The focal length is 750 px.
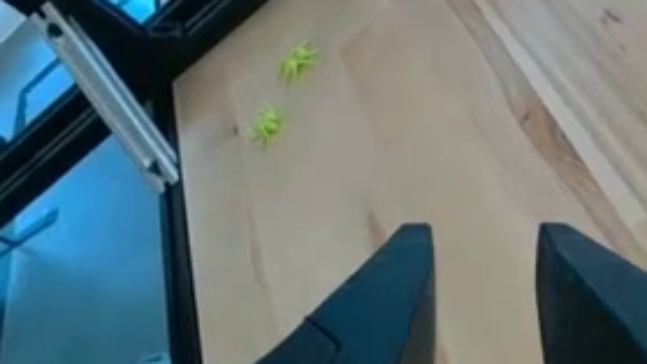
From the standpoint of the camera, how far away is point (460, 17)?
0.420 meters

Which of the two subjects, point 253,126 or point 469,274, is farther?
point 253,126

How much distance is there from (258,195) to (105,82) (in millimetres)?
155

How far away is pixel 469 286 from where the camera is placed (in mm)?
332

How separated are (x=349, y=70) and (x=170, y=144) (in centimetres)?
16.5

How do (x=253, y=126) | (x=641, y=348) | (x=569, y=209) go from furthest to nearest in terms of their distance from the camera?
(x=253, y=126)
(x=569, y=209)
(x=641, y=348)

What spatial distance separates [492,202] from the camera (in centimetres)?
34.4

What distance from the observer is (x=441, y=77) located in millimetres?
407

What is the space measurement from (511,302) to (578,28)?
0.466 feet

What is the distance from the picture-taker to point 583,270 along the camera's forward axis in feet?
0.279

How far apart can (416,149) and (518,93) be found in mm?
62

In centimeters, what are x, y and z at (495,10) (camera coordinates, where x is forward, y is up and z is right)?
(40.4, 9.5, 9.5)

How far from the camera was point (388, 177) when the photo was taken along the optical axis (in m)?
0.398

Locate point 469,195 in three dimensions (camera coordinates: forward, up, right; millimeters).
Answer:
(356, -7, 70)

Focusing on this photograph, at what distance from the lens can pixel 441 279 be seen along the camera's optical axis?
0.344 metres

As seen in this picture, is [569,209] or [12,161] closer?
[569,209]

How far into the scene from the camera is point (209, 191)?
0.503 m

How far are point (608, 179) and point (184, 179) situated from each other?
308 millimetres

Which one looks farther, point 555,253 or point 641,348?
point 555,253

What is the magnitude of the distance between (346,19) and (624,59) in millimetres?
212

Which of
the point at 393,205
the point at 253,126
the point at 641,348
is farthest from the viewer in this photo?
the point at 253,126

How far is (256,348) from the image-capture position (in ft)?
1.324

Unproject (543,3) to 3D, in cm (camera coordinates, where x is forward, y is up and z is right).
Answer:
(38.2, 9.4, 11.7)
